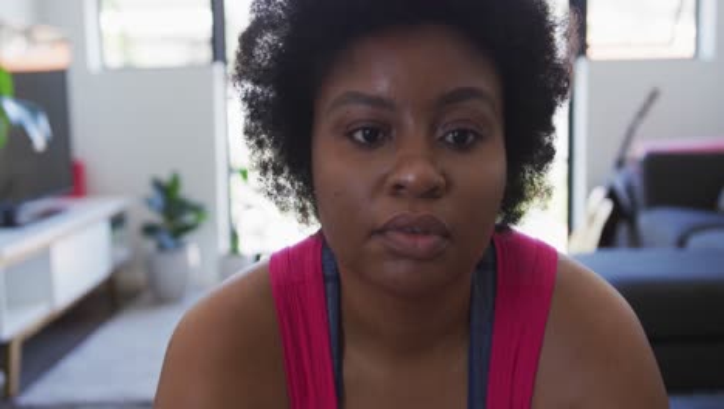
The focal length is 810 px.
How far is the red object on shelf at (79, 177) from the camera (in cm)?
379.9
